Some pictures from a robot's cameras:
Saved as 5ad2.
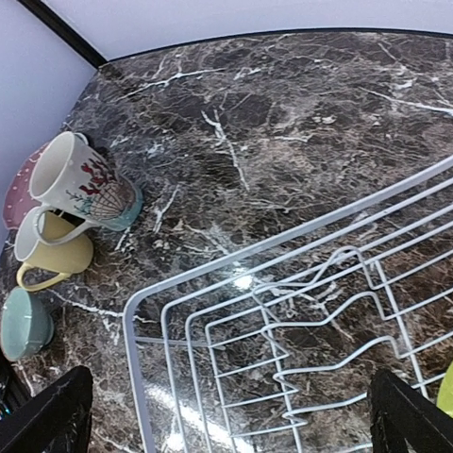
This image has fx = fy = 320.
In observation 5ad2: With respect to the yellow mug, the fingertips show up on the right side of the frame.
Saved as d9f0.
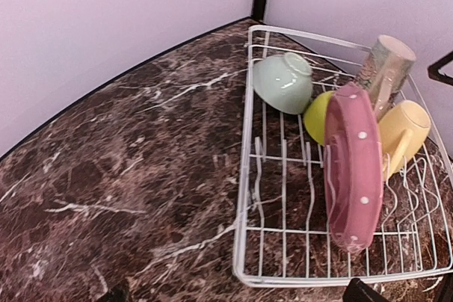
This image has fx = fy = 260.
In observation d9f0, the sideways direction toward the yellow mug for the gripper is right.
